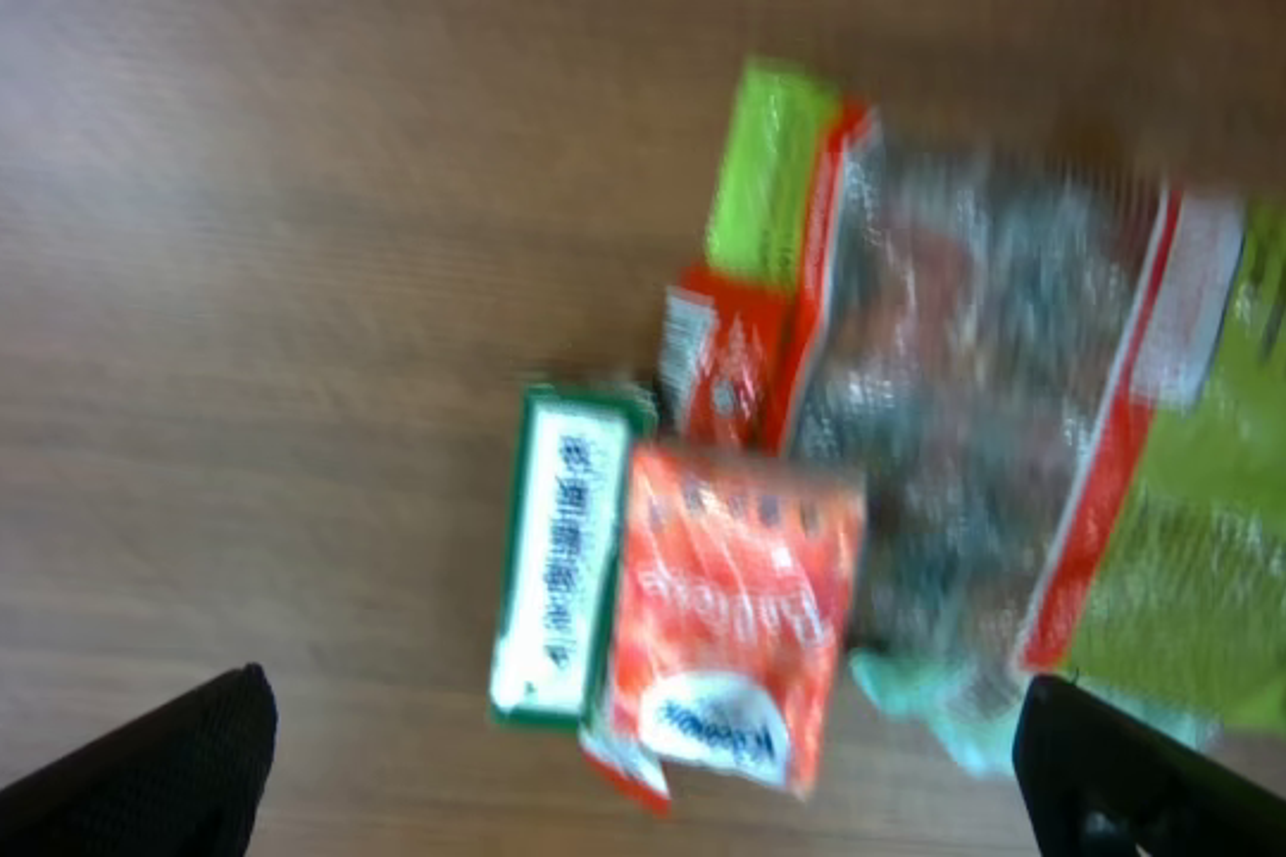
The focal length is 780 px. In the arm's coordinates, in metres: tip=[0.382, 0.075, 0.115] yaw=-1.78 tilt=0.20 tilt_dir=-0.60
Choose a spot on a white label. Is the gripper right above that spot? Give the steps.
White label: at (582, 439)
Going straight down, the gripper lands at: (618, 489)
Offset right in the image: about -0.008 m
Offset up in the image: about 0.009 m
Image right, in the arm's axes = (cos(yaw), sin(yaw)) = (cos(-1.78), sin(-1.78)) = (-0.208, -0.978)
Image up, in the arm's axes = (-sin(yaw), cos(yaw)) = (0.978, -0.208)
Move = offset right * image right + offset up * image up = -0.008 * (-0.208, -0.978) + 0.009 * (0.978, -0.208) = (0.010, 0.006) m
Target = tip + move = (0.382, 0.075) + (0.010, 0.006) = (0.392, 0.081) m
Distance to move = sqrt(0.010^2 + 0.006^2) = 0.012 m
Lined up (within 0.02 m)? 0.012 < 0.02, so yes
